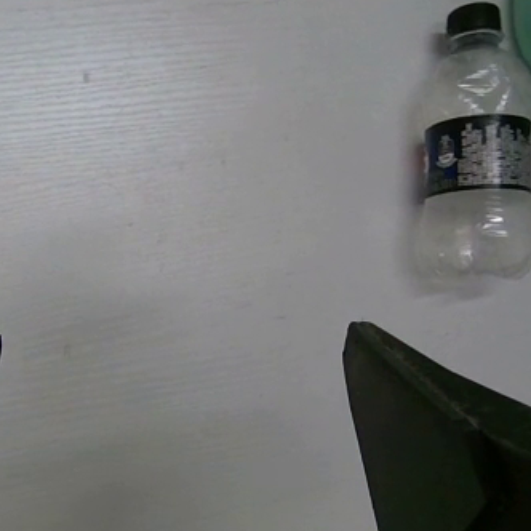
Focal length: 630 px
The fingertips would come level with the bottle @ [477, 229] after a forward move of 14.5 cm.
To bring the tool in line with the bottle, nudge it right.
